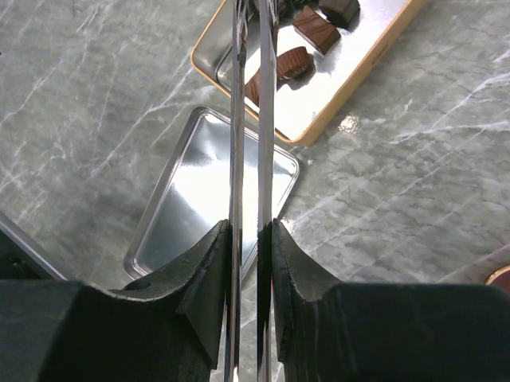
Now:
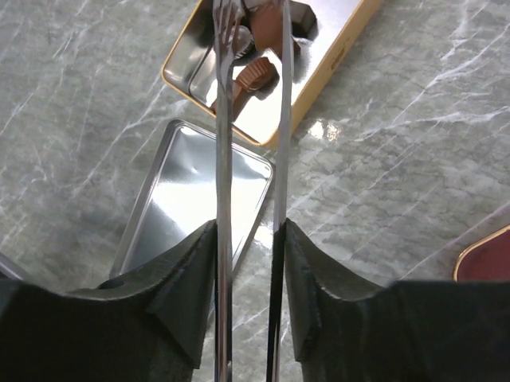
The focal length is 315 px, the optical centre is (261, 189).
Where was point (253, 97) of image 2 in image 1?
[286, 85]
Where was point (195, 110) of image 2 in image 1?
[221, 97]
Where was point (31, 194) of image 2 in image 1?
[49, 171]
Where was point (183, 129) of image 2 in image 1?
[208, 116]
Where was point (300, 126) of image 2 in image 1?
[332, 122]
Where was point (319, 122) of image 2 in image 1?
[352, 120]
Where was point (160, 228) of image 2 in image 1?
[178, 216]
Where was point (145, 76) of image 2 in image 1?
[171, 58]
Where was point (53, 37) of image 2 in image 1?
[78, 10]
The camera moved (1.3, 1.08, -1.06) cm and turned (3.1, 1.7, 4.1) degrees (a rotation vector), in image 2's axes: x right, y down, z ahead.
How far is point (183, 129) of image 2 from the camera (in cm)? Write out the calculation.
In image 1: (208, 116)
Lens distortion: small
With the camera's turn undone = (208, 116) rotated by (-3.1, -1.7, -4.1) degrees = (194, 138)
Parallax in x = 194 − 183 = 11 px
Pixels from centre = 194 − 261 = -67 px
Depth = (focal length × move right − pixels from centre × move ahead) / parallax = (315 × 1.3 − (-67) × (-1.06)) / 11 = (409.5 − 71.02) / 11 = 338.48 / 11 = 30.8 cm
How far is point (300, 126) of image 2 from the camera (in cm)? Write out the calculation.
In image 1: (332, 122)
Lens distortion: small
With the camera's turn undone = (332, 122) rotated by (-3.1, -1.7, -4.1) degrees = (317, 135)
Parallax in x = 317 − 300 = 17 px
Pixels from centre = 317 − 261 = 56 px
Depth = (focal length × move right − pixels from centre × move ahead) / parallax = (315 × 1.3 − 56 × (-1.06)) / 17 = (409.5 − (-59.36)) / 17 = 468.86 / 17 = 27.6 cm
